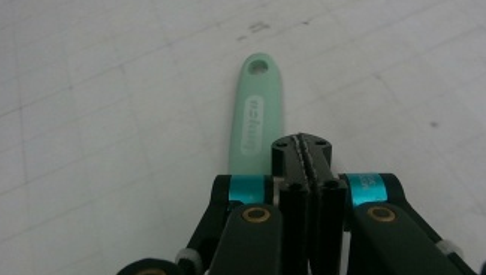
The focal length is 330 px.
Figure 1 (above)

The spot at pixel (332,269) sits 7.6 cm from the camera.
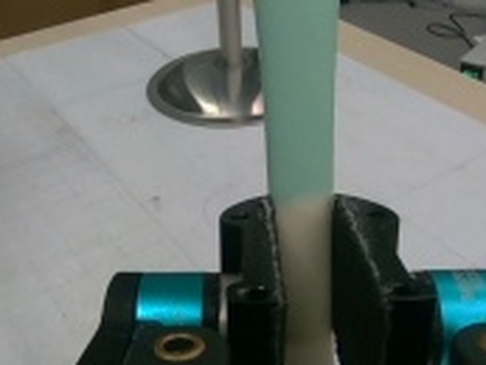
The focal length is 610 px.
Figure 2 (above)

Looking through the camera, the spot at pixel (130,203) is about 40.2 cm away.
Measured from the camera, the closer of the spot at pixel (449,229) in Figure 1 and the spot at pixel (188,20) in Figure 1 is the spot at pixel (449,229) in Figure 1.
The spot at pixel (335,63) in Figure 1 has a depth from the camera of 12.8 cm.
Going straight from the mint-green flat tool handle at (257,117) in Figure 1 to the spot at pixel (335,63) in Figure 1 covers 4.1 cm.
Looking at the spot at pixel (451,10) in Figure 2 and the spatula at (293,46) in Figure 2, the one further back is the spot at pixel (451,10) in Figure 2.
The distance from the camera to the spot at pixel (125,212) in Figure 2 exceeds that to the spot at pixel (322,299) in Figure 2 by 28.1 cm.
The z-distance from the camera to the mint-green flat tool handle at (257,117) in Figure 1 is 11.3 cm.
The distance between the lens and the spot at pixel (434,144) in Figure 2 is 44.5 cm.
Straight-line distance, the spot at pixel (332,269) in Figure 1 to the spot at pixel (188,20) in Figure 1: 12.6 cm.
